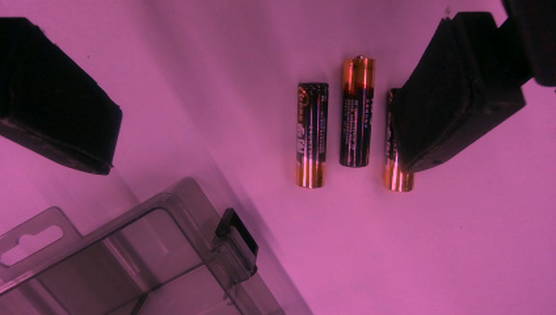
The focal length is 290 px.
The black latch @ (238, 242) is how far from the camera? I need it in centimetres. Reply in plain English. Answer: The distance between the camera and the black latch @ (238, 242) comes out to 12.8 centimetres.
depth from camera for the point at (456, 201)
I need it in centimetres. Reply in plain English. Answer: The distance from the camera to the point at (456, 201) is 15.2 centimetres.
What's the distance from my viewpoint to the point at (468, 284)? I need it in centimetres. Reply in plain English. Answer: The point at (468, 284) is at a depth of 16.4 centimetres.
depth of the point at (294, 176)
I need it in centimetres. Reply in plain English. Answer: In camera coordinates, the point at (294, 176) has a depth of 14.7 centimetres.
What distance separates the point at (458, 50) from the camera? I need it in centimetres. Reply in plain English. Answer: The scene depth at the point at (458, 50) is 6.0 centimetres.
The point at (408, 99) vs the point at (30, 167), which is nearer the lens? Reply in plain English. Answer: Measured from the camera, the closer of the point at (408, 99) and the point at (30, 167) is the point at (408, 99).
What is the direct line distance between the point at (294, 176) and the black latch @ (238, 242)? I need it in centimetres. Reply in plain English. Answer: From the point at (294, 176) to the black latch @ (238, 242) it is 4.3 centimetres.
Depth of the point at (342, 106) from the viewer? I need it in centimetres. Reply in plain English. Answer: The distance between the lens and the point at (342, 106) is 13.2 centimetres.
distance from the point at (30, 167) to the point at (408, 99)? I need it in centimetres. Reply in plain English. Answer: The distance of the point at (30, 167) from the point at (408, 99) is about 17.7 centimetres.
